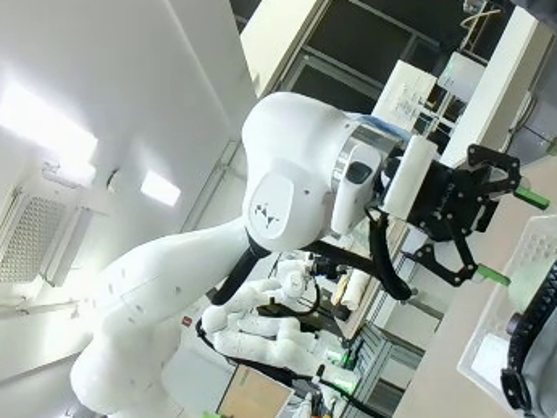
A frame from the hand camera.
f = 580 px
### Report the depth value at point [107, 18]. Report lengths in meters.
2.62 meters.

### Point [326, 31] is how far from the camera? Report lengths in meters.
5.24 meters.

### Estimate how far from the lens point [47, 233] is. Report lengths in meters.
2.89 meters.

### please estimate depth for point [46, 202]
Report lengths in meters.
2.76 meters.

